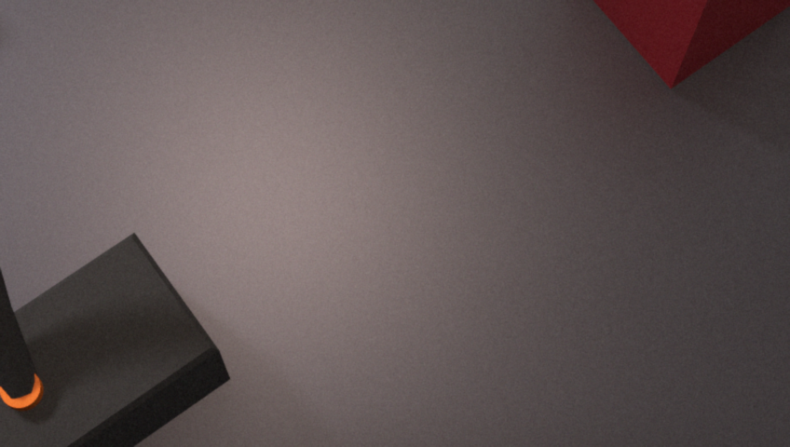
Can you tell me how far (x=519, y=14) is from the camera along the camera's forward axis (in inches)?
25.31

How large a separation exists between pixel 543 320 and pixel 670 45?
120mm

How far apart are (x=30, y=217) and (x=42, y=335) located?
0.263 feet

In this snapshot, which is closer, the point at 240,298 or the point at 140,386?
the point at 140,386

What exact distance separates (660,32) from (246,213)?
0.591 feet

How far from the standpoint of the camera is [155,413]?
1.838 ft

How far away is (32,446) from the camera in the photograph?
0.532 meters

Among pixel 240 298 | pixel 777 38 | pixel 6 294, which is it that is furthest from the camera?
pixel 777 38

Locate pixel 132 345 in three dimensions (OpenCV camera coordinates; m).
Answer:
(-0.094, 0.043, 0.545)

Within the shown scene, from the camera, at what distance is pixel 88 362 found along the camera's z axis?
543 millimetres

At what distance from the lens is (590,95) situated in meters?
0.630

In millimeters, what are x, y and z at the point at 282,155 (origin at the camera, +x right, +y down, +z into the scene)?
(-46, -28, 620)

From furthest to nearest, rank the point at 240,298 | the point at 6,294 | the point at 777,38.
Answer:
the point at 777,38
the point at 240,298
the point at 6,294

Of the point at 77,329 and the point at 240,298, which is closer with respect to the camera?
the point at 77,329

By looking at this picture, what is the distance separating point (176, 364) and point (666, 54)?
0.232 metres

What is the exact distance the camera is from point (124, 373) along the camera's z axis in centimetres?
54.1

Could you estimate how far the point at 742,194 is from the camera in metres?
0.616

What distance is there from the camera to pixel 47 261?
60.4cm

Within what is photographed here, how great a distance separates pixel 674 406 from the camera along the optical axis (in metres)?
0.586

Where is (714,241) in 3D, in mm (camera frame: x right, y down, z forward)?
(127, 7, 609)

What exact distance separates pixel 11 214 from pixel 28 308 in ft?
0.242

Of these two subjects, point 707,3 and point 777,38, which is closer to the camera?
point 707,3

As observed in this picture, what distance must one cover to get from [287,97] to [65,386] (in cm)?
15.9
